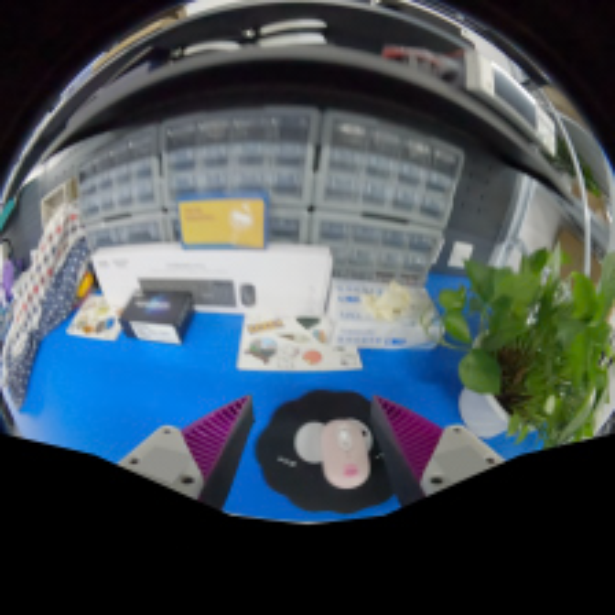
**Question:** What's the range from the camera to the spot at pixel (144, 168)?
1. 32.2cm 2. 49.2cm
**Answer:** 1.

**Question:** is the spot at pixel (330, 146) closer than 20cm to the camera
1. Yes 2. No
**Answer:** 2.

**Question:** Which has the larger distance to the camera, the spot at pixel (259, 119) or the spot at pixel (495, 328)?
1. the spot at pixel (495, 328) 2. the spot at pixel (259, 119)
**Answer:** 2.

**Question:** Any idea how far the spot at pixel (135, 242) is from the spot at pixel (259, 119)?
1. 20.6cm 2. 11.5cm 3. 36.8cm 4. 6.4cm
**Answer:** 3.

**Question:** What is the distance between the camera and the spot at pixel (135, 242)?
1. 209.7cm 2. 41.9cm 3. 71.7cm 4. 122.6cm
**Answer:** 2.

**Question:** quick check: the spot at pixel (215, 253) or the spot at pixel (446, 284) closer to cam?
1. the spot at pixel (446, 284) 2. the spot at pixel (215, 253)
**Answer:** 2.

